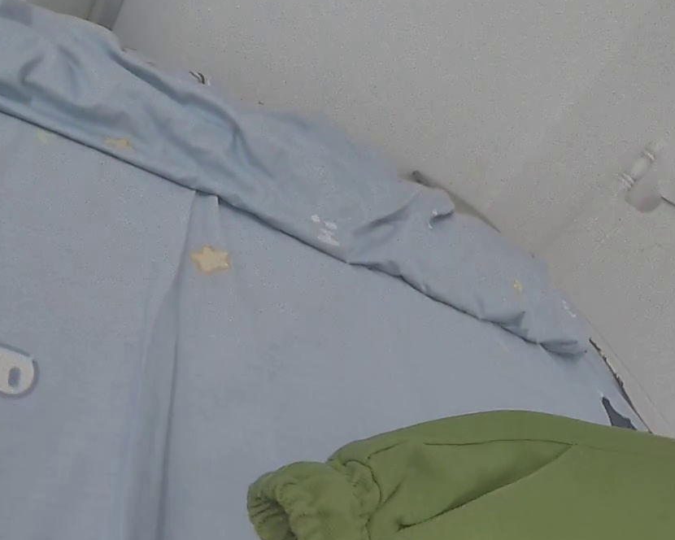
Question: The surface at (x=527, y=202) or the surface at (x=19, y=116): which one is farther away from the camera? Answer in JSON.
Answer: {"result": "surface at (x=527, y=202)"}

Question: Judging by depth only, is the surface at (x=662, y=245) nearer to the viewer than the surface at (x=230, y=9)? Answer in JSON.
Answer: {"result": true}

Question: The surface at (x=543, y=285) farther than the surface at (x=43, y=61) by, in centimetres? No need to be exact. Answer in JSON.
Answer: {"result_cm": 40}

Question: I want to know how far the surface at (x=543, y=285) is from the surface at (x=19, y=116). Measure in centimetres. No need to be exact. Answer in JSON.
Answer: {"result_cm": 84}

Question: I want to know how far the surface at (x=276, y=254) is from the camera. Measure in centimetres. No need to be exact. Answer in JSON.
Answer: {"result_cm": 40}

